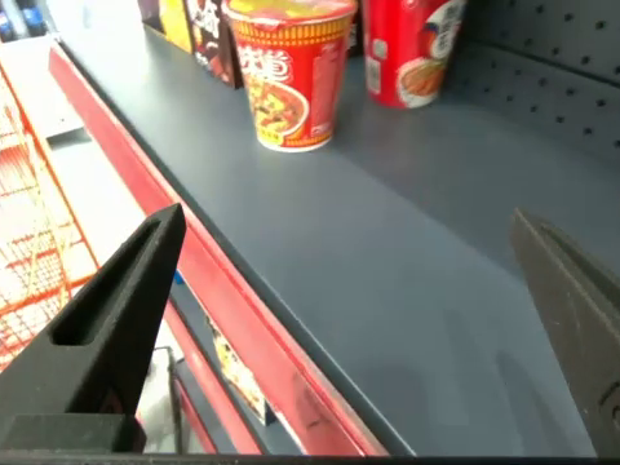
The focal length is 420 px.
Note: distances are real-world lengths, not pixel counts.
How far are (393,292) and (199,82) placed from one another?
13.35 inches

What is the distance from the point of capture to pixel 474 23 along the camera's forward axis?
395mm

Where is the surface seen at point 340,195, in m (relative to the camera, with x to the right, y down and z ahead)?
(0.024, -0.028, 0.329)

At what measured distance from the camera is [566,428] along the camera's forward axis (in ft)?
0.68

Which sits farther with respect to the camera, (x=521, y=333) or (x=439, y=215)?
(x=439, y=215)

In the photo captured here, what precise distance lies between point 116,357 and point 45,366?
0.01m

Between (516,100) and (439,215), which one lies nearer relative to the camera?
(439,215)

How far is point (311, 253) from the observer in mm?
289

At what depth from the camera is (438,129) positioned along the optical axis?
15.24 inches

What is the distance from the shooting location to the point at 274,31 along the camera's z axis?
0.29 meters

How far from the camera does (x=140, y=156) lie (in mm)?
362

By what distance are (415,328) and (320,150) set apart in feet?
0.61

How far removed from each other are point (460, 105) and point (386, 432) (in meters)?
0.33

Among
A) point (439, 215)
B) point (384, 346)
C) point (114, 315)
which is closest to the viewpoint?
point (114, 315)

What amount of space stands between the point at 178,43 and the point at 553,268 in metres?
0.55

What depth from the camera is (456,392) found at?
0.22 m

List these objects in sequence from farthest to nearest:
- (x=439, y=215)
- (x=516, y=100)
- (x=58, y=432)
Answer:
(x=516, y=100), (x=439, y=215), (x=58, y=432)

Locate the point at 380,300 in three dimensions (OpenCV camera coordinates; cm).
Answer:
(4.4, 4.2, 26.2)

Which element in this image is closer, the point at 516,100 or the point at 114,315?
the point at 114,315

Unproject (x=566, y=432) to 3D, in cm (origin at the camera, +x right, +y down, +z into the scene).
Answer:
(12.9, 10.0, 20.6)

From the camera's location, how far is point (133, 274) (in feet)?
0.31

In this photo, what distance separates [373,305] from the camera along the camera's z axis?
0.26 meters

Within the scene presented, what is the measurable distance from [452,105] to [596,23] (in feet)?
0.43
